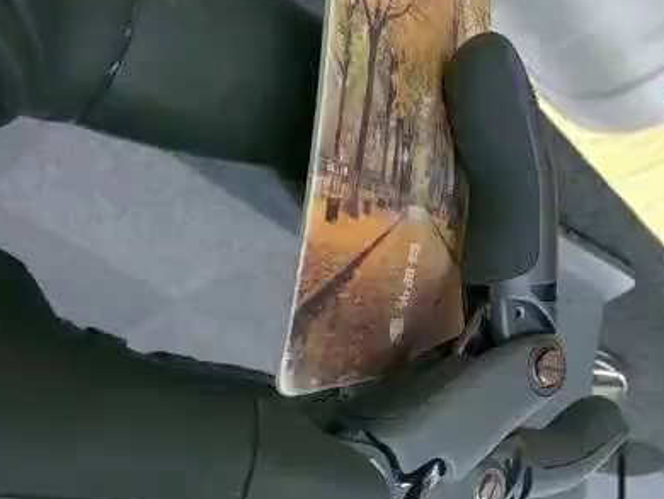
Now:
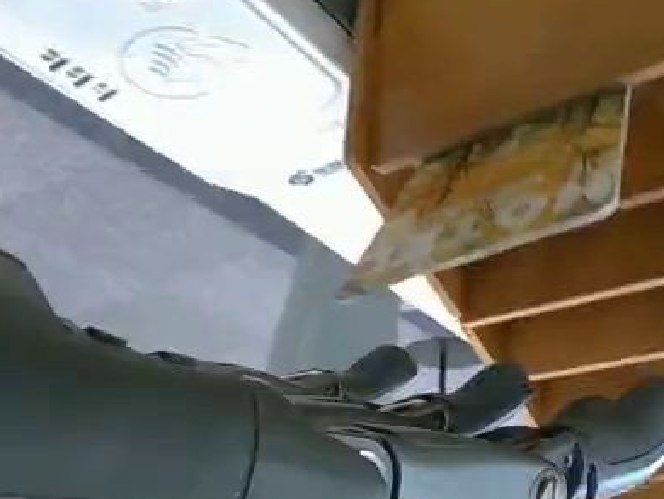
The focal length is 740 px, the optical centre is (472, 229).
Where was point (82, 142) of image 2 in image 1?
[272, 227]
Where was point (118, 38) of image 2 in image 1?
out of view
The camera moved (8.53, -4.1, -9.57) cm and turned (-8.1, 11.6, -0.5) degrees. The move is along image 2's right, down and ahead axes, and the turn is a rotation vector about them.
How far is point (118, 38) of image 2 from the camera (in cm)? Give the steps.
In image 1: out of view, so can't triangulate
Depth by eye ≈ 20.8 cm
